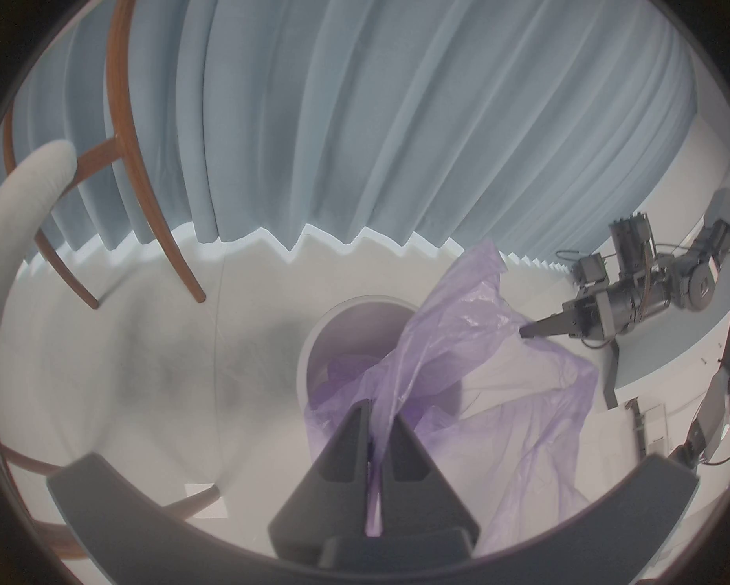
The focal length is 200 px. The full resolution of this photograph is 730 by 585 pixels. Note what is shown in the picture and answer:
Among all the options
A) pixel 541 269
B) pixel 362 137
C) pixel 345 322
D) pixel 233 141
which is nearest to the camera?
pixel 345 322

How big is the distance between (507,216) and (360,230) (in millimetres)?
726

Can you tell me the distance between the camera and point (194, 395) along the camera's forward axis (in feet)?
1.012

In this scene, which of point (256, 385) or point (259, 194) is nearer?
point (256, 385)

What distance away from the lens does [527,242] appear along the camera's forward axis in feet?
3.340

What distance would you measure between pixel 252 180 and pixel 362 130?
295 millimetres

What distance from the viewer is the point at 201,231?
43.5 centimetres

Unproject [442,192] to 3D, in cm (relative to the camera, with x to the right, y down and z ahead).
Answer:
(27.5, -35.8, 65.4)

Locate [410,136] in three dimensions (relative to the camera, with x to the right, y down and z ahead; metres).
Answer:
(0.126, -0.435, 0.475)

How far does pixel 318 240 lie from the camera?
2.167 ft

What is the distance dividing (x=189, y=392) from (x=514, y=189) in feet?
3.784

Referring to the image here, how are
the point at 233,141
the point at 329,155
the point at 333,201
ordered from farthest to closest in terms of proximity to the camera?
the point at 333,201 → the point at 329,155 → the point at 233,141

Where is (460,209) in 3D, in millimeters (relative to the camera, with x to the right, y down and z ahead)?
(342, -300, 661)

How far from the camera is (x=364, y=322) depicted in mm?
310

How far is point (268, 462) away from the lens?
0.293m

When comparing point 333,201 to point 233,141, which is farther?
point 333,201

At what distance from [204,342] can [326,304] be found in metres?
0.314

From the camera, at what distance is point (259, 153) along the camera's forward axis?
1.306ft

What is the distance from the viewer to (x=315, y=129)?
14.24 inches

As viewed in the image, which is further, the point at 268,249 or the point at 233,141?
the point at 268,249

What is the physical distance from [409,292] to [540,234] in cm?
103.2

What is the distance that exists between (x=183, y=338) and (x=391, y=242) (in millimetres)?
722

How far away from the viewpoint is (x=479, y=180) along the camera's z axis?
56.5 centimetres
